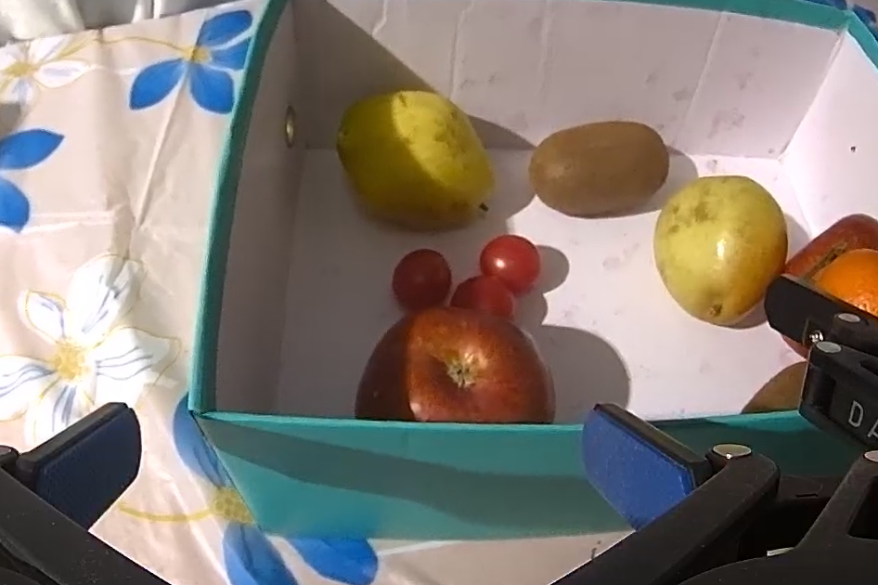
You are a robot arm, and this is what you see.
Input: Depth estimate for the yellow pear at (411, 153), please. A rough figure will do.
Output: 29 centimetres
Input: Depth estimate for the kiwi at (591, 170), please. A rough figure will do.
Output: 31 centimetres
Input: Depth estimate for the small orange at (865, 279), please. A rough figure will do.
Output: 18 centimetres
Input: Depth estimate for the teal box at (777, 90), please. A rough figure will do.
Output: 32 centimetres
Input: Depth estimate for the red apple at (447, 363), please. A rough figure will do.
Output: 22 centimetres
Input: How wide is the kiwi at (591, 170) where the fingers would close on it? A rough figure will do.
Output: 4 centimetres
